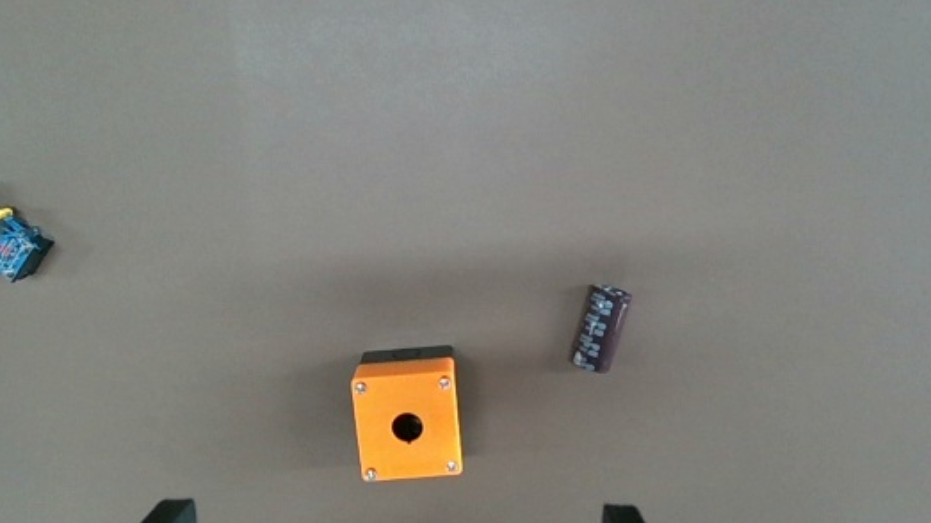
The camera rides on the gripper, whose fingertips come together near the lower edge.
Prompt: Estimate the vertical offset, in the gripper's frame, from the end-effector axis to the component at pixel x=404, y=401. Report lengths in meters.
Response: Down 0.067 meters

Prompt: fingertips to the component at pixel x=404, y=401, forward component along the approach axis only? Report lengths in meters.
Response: 0.311 meters

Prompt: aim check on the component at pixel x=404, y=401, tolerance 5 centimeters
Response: No

